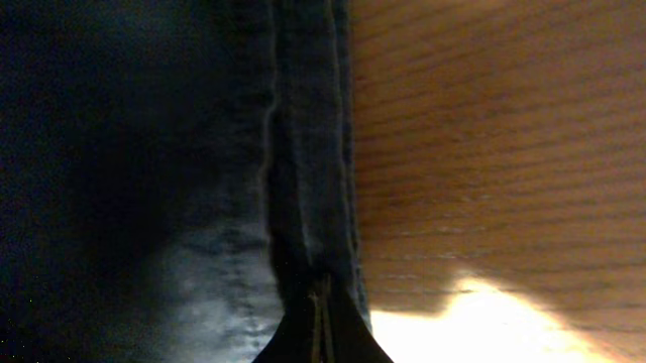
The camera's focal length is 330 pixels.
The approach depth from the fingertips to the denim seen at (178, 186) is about 2.4 cm.
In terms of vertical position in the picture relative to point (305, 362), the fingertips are further up.
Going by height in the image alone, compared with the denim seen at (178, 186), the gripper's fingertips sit lower.
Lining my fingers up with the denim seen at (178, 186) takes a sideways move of 4.6 cm left.
